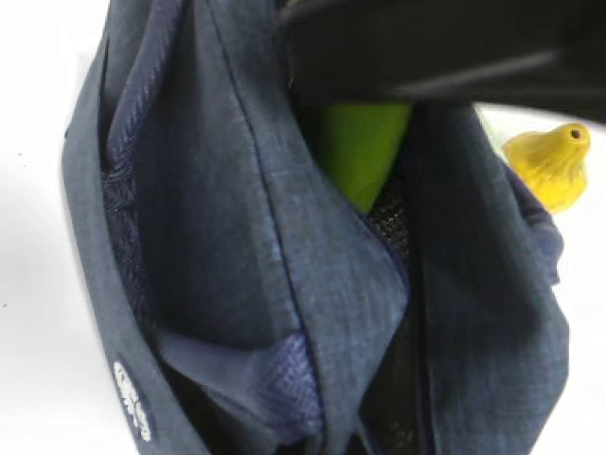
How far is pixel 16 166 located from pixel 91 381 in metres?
0.13

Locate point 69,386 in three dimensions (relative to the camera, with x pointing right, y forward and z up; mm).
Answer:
(-128, 257, -95)

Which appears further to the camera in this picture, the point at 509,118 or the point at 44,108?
the point at 509,118

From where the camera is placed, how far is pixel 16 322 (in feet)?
0.84

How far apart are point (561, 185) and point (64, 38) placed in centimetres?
35.5

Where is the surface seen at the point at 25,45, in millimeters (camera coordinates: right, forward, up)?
(-175, 296, 105)

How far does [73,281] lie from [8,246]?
3.9cm

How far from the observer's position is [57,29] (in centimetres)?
30.8

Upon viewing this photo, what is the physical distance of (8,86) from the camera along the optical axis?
285 mm

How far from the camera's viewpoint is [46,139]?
286 millimetres

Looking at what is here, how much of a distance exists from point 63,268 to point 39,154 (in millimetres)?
71

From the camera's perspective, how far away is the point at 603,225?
421mm

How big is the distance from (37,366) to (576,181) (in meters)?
0.37

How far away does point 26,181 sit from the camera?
0.28 meters

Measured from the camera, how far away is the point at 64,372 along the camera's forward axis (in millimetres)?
258

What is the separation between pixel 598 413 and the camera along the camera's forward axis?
367 millimetres

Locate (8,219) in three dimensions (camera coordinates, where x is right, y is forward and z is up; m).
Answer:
(-0.167, 0.267, -0.004)

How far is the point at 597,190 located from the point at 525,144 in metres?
0.14

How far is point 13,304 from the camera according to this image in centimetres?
25.7

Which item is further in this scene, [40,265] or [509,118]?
[509,118]

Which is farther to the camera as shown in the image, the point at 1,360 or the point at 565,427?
the point at 565,427
